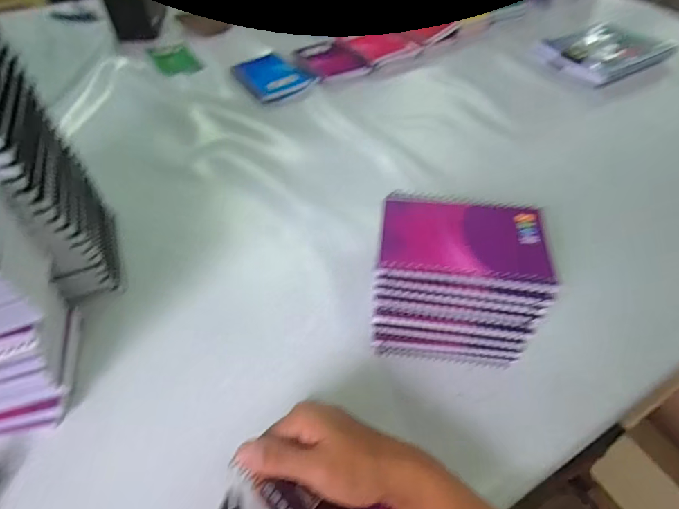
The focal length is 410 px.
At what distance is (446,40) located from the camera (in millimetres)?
776

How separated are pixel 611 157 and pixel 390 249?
0.488 meters

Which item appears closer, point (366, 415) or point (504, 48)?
point (366, 415)

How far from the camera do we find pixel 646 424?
37.42 inches

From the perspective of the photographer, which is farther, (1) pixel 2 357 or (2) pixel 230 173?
(2) pixel 230 173

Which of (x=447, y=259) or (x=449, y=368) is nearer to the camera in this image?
(x=447, y=259)

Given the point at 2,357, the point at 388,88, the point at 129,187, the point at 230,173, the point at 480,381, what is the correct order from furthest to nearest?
the point at 388,88
the point at 230,173
the point at 129,187
the point at 480,381
the point at 2,357

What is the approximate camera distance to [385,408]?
1.143ft

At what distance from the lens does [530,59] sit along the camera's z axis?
2.376 feet

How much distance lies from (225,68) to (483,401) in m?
0.686

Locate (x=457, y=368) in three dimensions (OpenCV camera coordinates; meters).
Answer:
(0.106, 0.102, 0.362)

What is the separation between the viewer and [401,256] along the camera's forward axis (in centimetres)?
30.4

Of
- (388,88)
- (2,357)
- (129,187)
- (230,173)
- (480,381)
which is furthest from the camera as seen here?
(388,88)

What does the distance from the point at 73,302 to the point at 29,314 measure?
0.092m

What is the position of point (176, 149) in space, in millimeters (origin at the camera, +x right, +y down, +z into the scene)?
(-220, -142, 554)

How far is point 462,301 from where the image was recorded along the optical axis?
306 millimetres

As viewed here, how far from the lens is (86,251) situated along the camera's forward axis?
0.379 metres

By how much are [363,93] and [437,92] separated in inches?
4.86

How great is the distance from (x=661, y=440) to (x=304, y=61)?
45.13 inches

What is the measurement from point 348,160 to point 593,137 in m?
0.385

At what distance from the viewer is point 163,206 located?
1.608ft

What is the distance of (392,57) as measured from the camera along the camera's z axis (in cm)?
74.3

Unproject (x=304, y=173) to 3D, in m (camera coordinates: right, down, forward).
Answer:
(-0.049, -0.113, 0.572)
